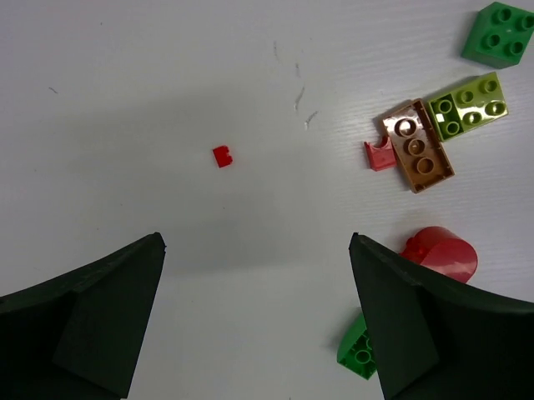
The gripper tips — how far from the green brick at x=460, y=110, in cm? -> 18.0 centimetres
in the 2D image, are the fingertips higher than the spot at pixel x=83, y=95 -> no
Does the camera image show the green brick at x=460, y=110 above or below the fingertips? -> above
